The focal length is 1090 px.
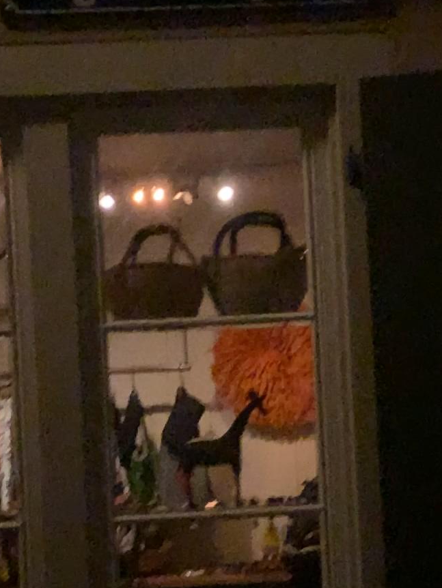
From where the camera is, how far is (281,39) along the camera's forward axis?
8.71 feet

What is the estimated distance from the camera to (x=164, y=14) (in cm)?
265

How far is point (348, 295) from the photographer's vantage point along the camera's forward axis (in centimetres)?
259

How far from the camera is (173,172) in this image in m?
4.27

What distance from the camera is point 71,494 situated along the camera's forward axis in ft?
8.45

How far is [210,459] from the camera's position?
105 inches

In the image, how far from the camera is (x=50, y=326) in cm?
260

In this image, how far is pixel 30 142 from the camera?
264cm

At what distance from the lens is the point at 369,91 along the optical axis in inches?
103
